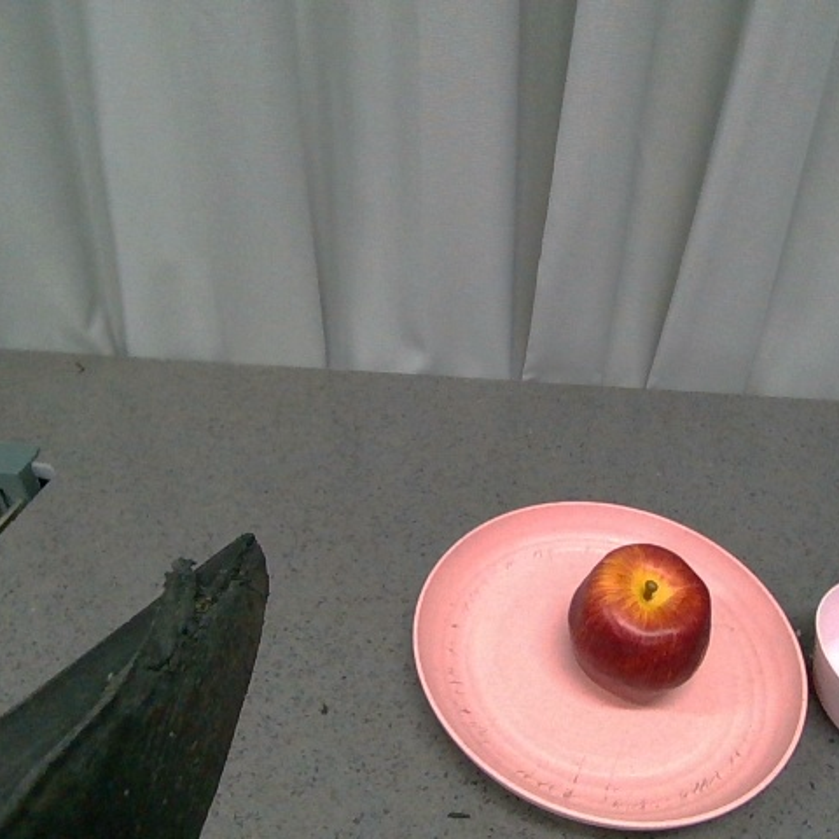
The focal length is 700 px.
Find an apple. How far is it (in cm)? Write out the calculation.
Pixel: (638, 612)
Opposite edges: (588, 676), (693, 570)
Apparent span = √((693 − 588)² + (676 − 570)²) = 149 px
True span ≈ 8.2 cm
Distance from the camera = focal length × true span ÷ apparent span = 700 × 8.2 ÷ 149 = 38.5 cm
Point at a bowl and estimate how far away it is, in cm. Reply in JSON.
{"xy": [838, 651], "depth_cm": 41.5}
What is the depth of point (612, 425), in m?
0.65
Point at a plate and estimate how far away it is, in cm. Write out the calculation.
Pixel: (596, 759)
Opposite edges: (429, 575), (789, 755)
Apparent span = √((789 − 429)² + (755 − 575)²) = 402 px
True span ≈ 22.2 cm
Distance from the camera = focal length × true span ÷ apparent span = 700 × 22.2 ÷ 402 = 38.7 cm
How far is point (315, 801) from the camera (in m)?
0.35
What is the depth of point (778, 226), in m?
0.61
